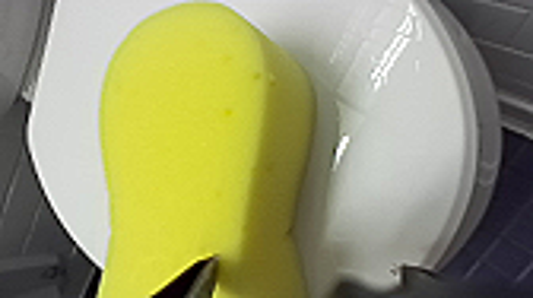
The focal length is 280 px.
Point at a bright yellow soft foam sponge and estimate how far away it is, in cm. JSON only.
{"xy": [207, 115], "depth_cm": 13.2}
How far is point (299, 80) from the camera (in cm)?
14.5
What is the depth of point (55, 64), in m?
0.354
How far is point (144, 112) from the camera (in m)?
0.151
